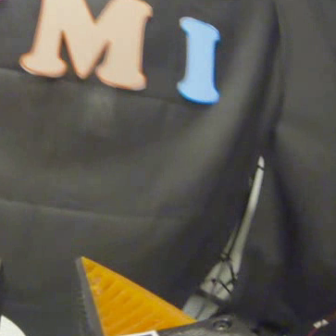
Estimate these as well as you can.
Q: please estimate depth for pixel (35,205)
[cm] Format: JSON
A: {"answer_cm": 64.7}
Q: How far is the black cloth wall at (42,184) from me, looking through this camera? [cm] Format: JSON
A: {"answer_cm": 64.8}
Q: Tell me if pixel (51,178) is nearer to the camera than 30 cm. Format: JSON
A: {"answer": false}
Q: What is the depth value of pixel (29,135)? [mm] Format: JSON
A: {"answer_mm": 612}
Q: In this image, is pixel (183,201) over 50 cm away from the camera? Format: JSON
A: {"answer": true}
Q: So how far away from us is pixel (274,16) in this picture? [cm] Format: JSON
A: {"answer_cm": 95.9}
